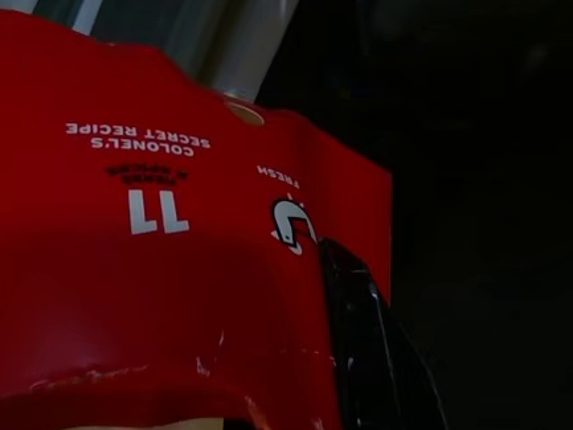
### What's farther from the viewpoint: point (80, 425) or point (21, 37)?
a) point (80, 425)
b) point (21, 37)
b) point (21, 37)

### Give me the depth of the red carton at pixel (134, 261).
a) 71 mm
b) 118 mm
a) 71 mm

### I'm trying to tell which is farther from the camera, point (191, 230) or point (252, 45).
a) point (191, 230)
b) point (252, 45)
b) point (252, 45)

### depth check: point (283, 221) vs point (91, 327), which is farther
a) point (91, 327)
b) point (283, 221)
b) point (283, 221)

### Distance of point (339, 389) from the lens?
a) 72 mm
b) 101 mm
a) 72 mm

### Give the 3D distance separating the red carton at pixel (134, 261) and point (80, 425).
a) 68 mm
b) 21 mm
c) 37 mm
b) 21 mm

